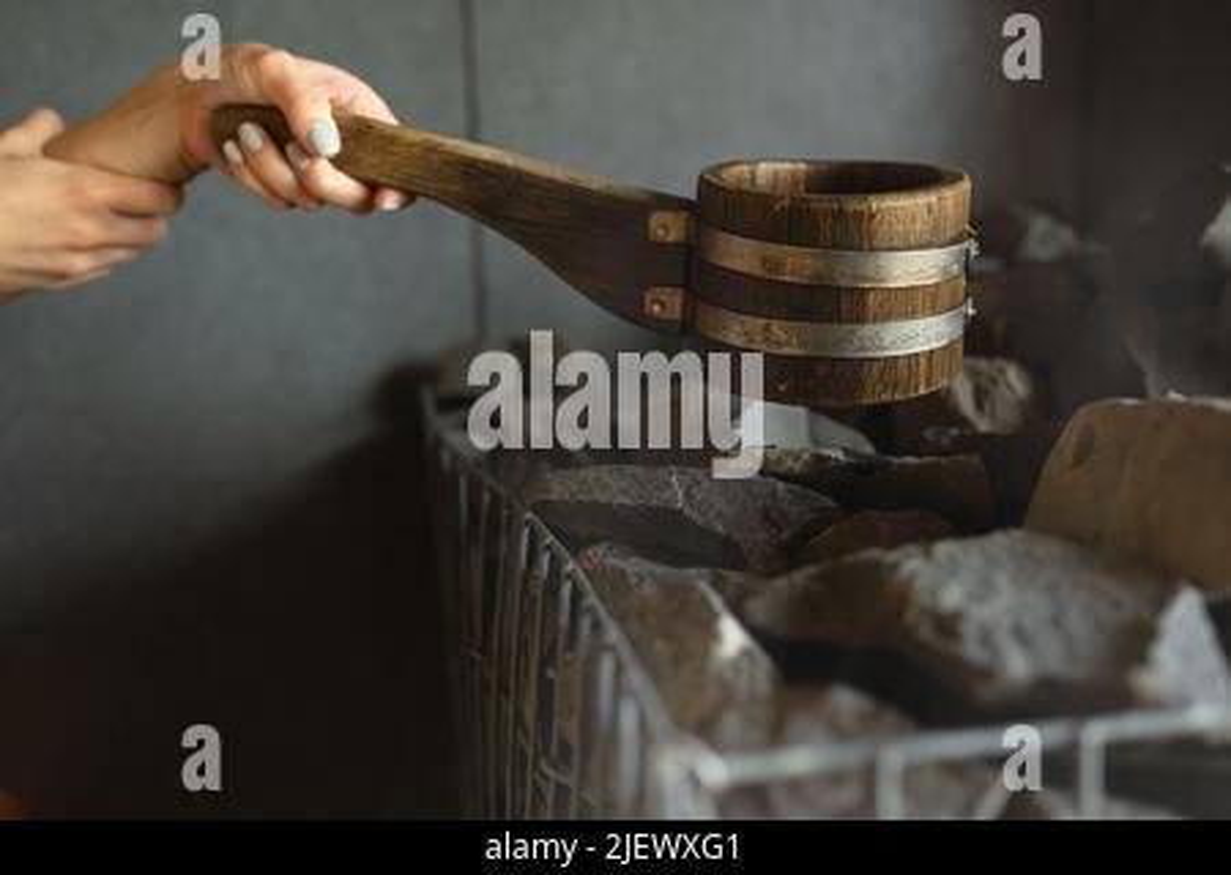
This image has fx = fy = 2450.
Looking at this photo, what's the depth of the ladle handle at (x=523, y=206) (feet)? Just the number.
4.2
How far apart, point to point, are the wooden ladle at (x=723, y=250) and the gray rock at (x=682, y=515) (feet)? Just the number.
0.4
Is the metal band on ladle at (x=830, y=334) the larger one, or is the gray rock at (x=682, y=515)?
gray rock
